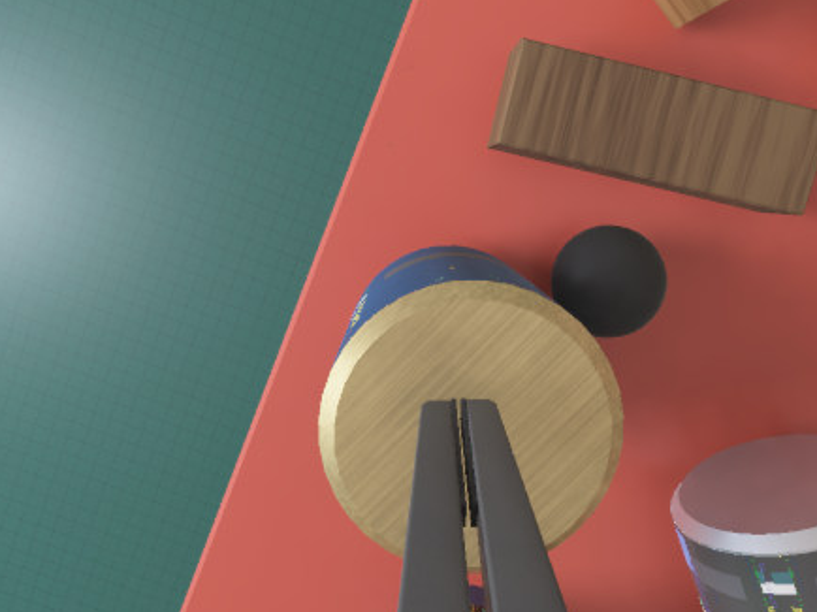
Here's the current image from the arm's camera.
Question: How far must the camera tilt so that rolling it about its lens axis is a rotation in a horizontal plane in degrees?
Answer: Around 9 degrees.

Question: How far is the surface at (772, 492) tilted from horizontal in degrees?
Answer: Around 90 degrees.

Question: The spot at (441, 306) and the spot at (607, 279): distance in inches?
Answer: Around 3.6 inches.

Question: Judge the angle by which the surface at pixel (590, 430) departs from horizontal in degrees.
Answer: Around 0 degrees.

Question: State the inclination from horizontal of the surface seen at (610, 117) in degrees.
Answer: Around 0 degrees.

